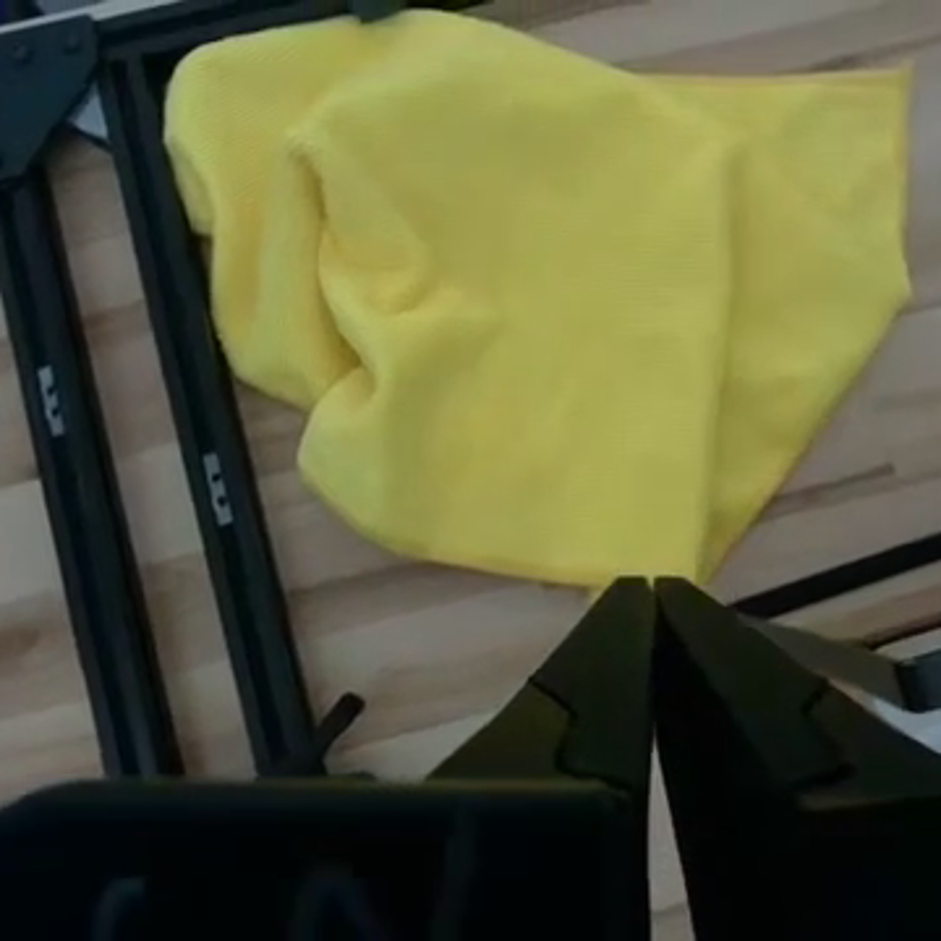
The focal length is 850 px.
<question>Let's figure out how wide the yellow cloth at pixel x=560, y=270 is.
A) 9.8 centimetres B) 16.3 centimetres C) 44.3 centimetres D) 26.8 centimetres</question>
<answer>D</answer>
